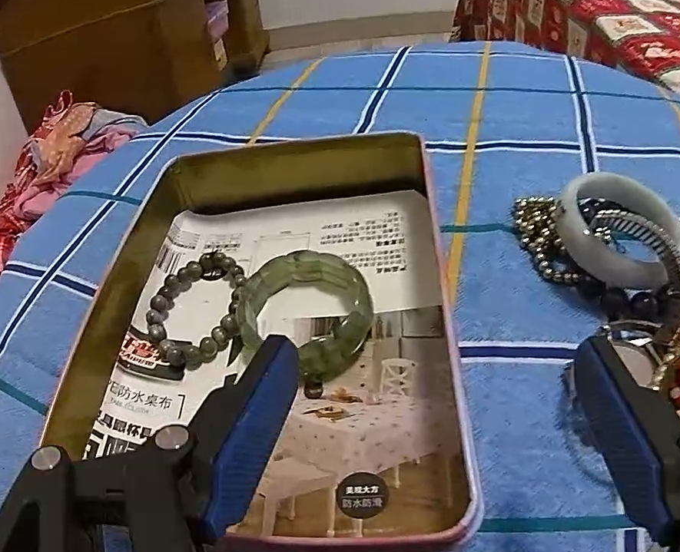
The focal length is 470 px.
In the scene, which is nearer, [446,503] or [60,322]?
[446,503]

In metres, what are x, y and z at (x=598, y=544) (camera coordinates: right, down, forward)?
(0.082, 0.097, 0.127)

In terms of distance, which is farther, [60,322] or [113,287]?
[60,322]

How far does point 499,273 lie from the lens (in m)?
0.221

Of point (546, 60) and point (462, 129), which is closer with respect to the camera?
point (462, 129)

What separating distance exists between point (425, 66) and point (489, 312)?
260 mm

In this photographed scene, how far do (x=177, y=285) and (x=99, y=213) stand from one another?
0.111m

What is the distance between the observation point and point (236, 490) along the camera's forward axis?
83 millimetres

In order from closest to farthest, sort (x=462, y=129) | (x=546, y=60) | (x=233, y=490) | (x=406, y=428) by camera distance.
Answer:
(x=233, y=490) → (x=406, y=428) → (x=462, y=129) → (x=546, y=60)

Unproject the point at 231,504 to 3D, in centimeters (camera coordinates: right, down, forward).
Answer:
(-2.2, 4.3, 8.0)

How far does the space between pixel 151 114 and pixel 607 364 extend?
1304mm

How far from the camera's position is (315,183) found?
266mm

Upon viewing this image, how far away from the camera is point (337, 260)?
0.726 ft

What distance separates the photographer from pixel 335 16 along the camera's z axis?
79.88 inches

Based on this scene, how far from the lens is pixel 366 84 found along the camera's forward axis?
0.367 meters

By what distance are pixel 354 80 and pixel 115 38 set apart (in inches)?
37.78

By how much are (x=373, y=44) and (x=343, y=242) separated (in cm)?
206.8

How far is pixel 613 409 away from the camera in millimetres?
83

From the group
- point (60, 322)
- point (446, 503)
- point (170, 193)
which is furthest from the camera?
point (170, 193)

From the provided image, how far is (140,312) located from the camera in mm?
224

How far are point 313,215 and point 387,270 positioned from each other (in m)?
0.061

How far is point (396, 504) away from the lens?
0.504 ft

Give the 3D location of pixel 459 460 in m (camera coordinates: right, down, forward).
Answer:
(0.041, 0.069, 0.161)
